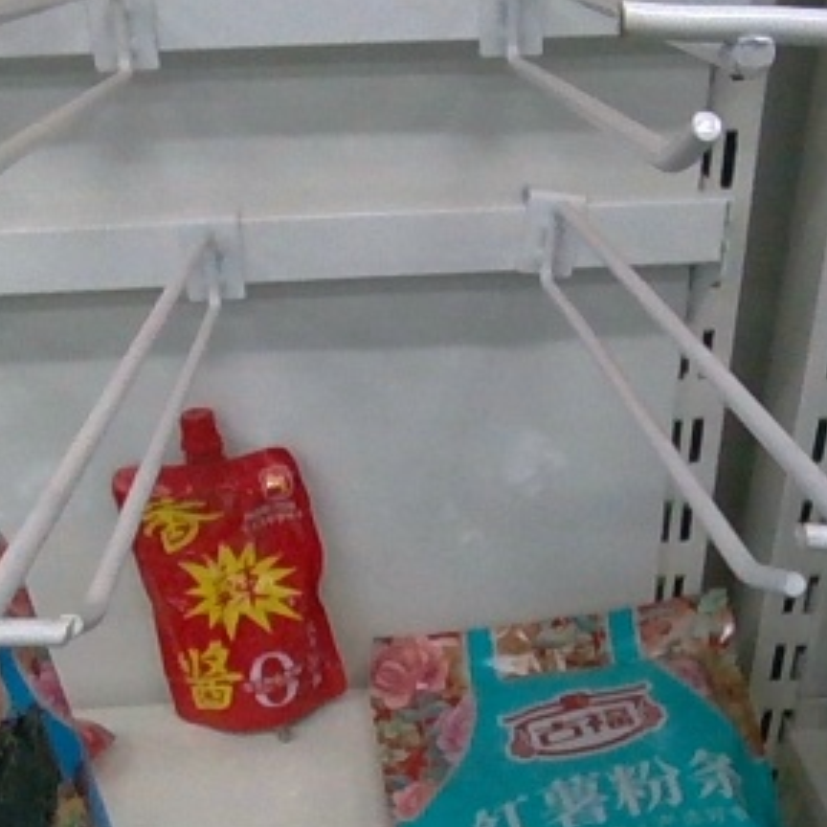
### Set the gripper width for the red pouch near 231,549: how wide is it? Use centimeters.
about 9.1 centimeters

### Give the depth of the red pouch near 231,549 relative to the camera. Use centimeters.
about 58.4 centimeters

